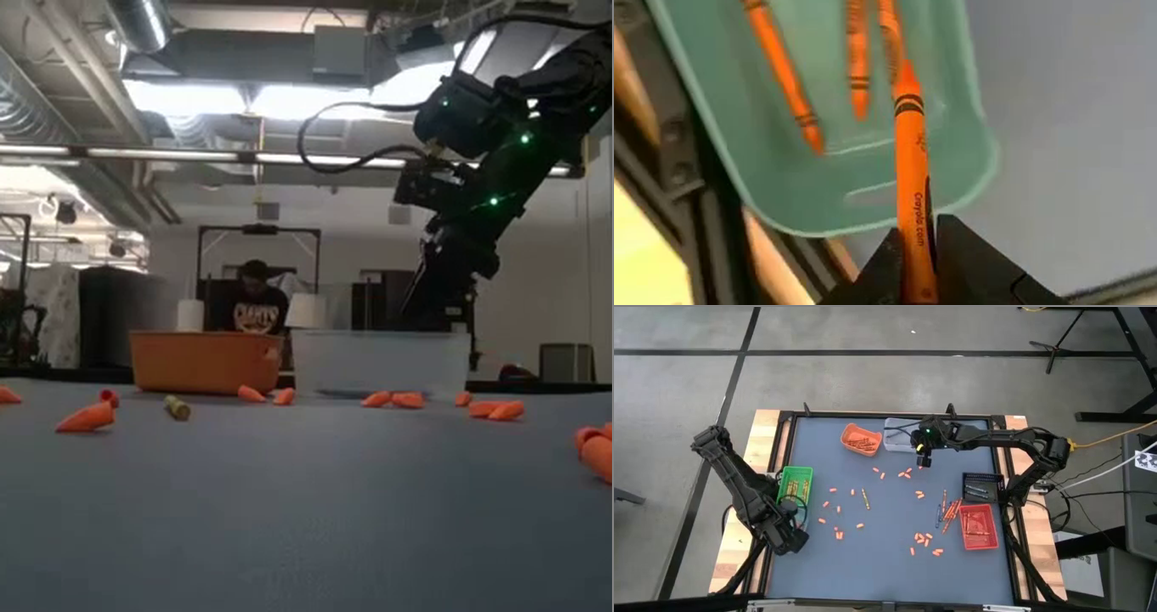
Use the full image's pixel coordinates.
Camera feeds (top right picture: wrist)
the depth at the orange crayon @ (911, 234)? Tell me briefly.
The depth is 3.7 in.
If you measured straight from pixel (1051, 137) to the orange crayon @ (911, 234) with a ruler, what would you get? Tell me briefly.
I get 6.9 in.
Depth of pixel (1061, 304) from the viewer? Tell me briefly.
Depth: 2.6 in.
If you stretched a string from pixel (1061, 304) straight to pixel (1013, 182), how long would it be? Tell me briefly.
That's roughly 7.8 in.
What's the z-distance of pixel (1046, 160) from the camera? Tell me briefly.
It's roughly 10.0 in from the lens.
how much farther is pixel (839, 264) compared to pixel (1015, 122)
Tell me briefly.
1.5 in more distance.
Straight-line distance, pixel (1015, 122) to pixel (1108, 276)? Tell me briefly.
Roughly 5.0 in.
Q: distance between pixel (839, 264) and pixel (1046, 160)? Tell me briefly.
~5.3 in
